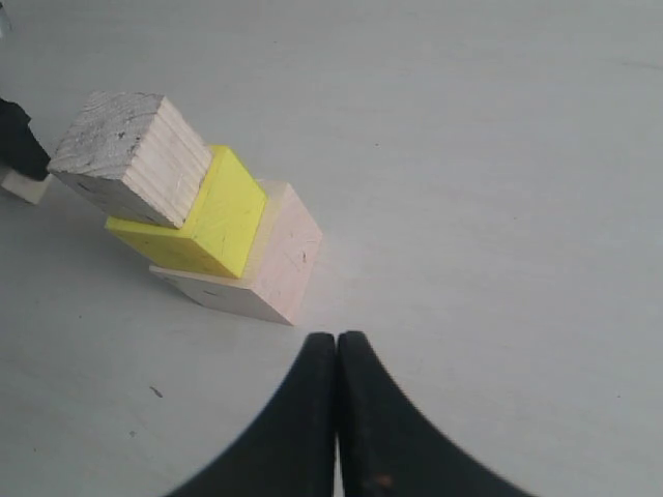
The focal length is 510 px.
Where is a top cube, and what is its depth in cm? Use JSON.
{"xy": [130, 154], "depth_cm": 23.7}
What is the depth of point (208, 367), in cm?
39.3
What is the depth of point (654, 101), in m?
0.387
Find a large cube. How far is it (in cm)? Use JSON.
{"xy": [212, 242], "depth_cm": 29.1}
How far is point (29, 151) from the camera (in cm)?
48.8
